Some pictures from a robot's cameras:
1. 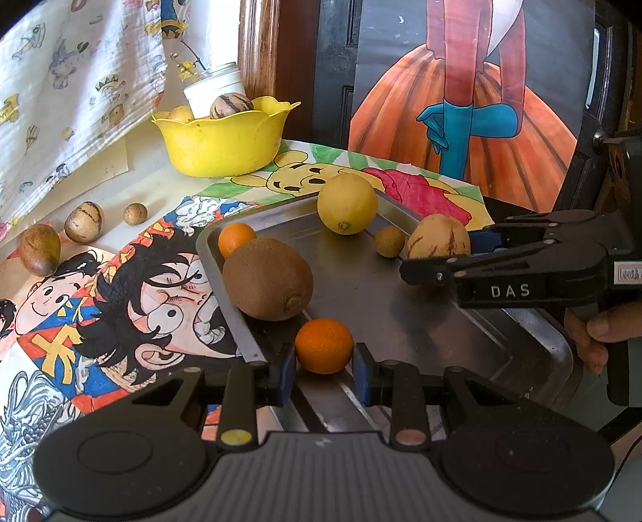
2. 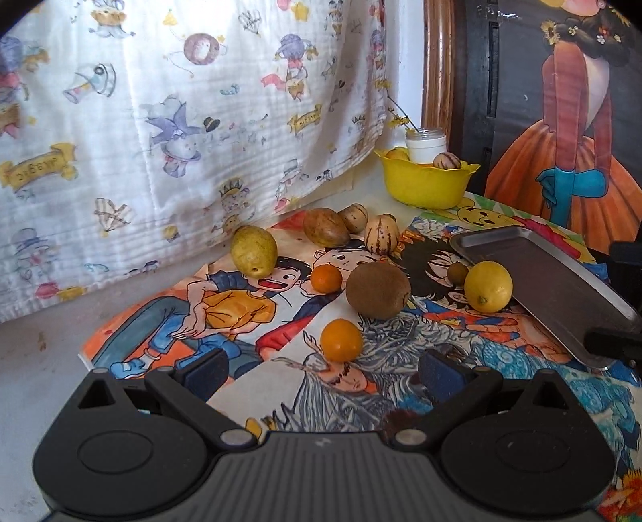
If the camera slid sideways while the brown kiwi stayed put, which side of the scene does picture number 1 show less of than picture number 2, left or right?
Left.
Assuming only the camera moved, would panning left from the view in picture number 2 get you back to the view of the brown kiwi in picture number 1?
No.
